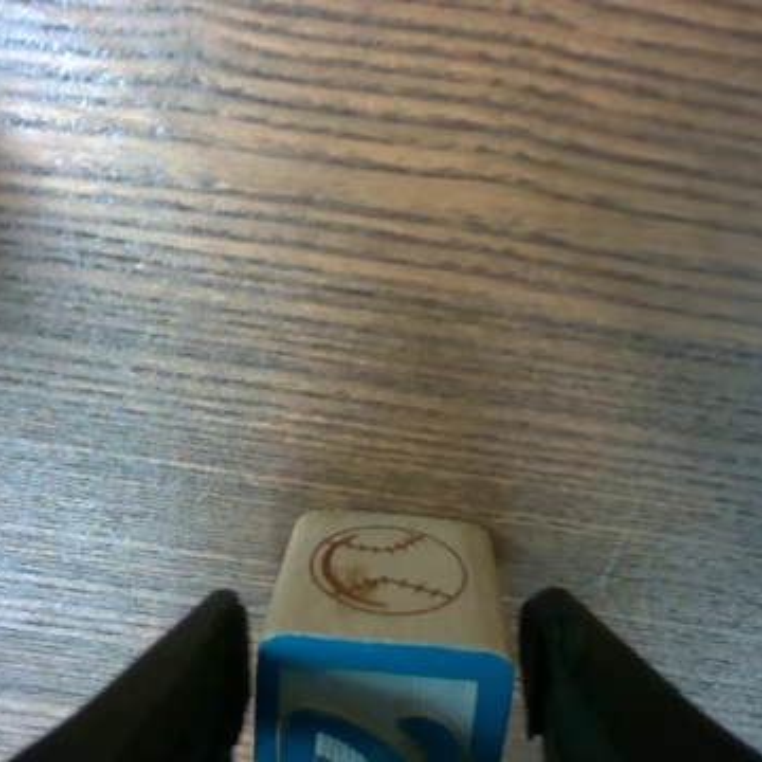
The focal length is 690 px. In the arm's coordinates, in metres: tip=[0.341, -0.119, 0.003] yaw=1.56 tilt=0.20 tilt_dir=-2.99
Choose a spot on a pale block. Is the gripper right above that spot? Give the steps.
Pale block: at (386, 676)
Where the gripper would land: (388, 626)
Gap right in the picture ≈ 0.000 m
Gap up in the picture ≈ 0.004 m
Picture right, in the arm's axes = (cos(yaw), sin(yaw)) = (cos(1.56), sin(1.56)) = (0.011, 1.000)
Picture up, in the arm's axes = (-sin(yaw), cos(yaw)) = (-1.000, 0.011)
Move = gap right × picture right + gap up × picture up = 0.000 × (0.011, 1.000) + 0.004 × (-1.000, 0.011) = (-0.004, 0.000) m
Goal = tip + move = (0.341, -0.119) + (-0.004, 0.000) = (0.337, -0.119) m
Length of the move = √((-0.004)² + 0.000²) = 0.004 m
Lined up (within 0.02 m)? 0.004 < 0.02, so yes
